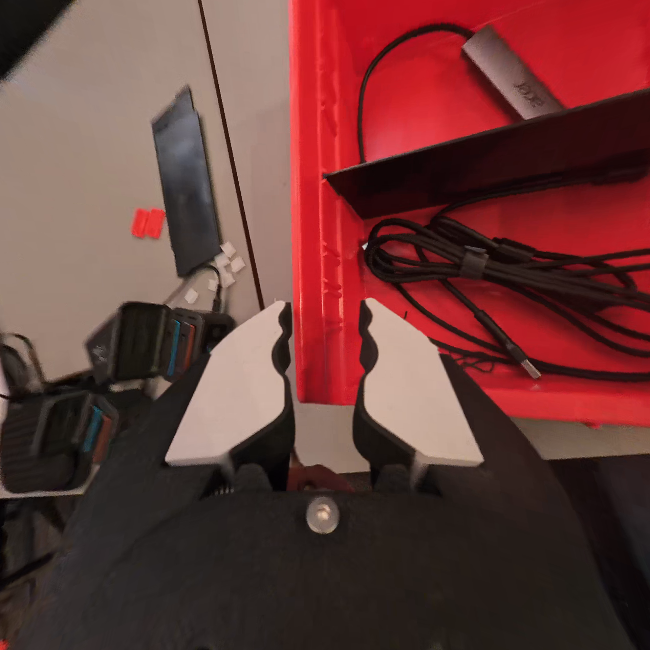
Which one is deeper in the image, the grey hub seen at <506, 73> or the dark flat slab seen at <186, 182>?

the dark flat slab

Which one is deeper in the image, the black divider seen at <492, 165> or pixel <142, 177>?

pixel <142, 177>

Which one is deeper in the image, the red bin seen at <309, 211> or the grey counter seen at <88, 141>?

the grey counter

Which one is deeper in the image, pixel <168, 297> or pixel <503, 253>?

pixel <168, 297>

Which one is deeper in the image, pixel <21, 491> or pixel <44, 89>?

pixel <44, 89>

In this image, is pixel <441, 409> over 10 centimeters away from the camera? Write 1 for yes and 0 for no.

0

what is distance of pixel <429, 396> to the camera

around 7.6 centimeters

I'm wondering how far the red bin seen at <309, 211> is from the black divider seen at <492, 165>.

around 11.3 centimeters

